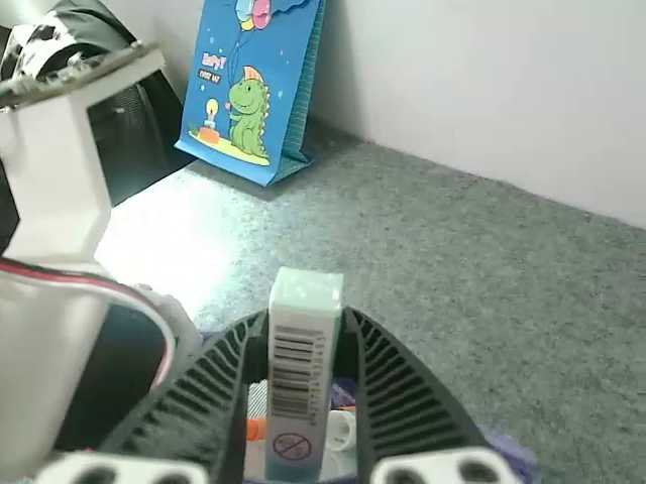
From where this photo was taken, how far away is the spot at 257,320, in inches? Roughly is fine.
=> The spot at 257,320 has a depth from the camera of 5 inches.
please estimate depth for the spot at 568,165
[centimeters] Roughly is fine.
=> The estimated depth of the spot at 568,165 from the camera is 41 centimeters.
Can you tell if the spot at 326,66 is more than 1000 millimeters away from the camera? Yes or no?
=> no
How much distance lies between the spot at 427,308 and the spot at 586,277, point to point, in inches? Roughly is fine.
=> From the spot at 427,308 to the spot at 586,277 it is 5 inches.
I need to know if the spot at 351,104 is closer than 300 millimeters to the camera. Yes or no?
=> no
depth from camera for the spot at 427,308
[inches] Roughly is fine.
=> The spot at 427,308 has a depth from the camera of 15 inches.
